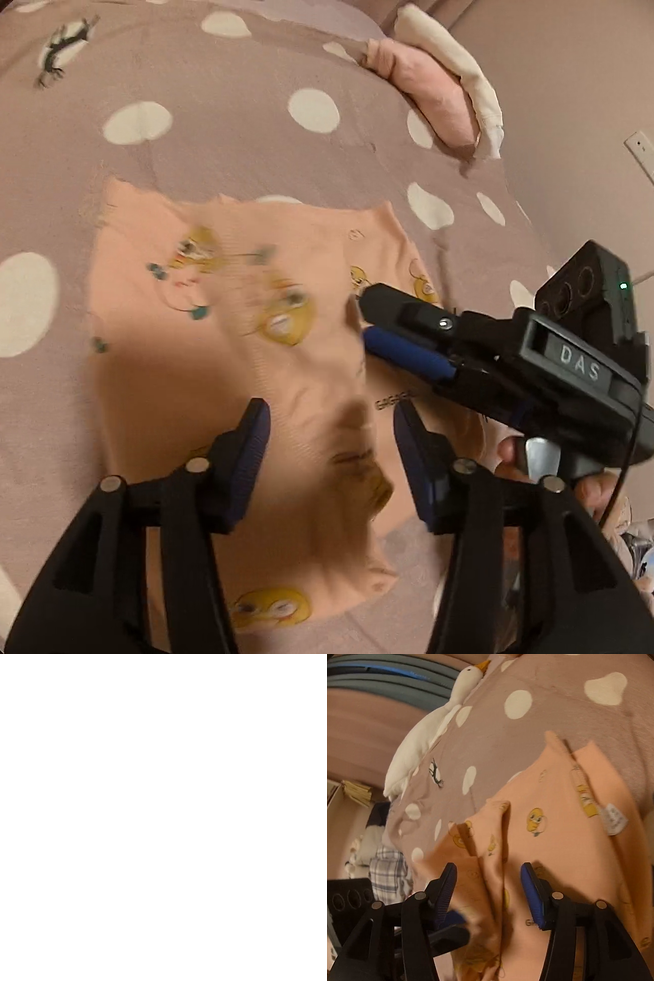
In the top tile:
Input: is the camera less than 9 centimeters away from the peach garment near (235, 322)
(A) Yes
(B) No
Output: B
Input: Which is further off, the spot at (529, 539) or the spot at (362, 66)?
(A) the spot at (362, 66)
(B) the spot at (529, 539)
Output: A
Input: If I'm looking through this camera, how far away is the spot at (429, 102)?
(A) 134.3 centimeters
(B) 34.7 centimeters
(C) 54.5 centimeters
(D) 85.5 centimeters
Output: B
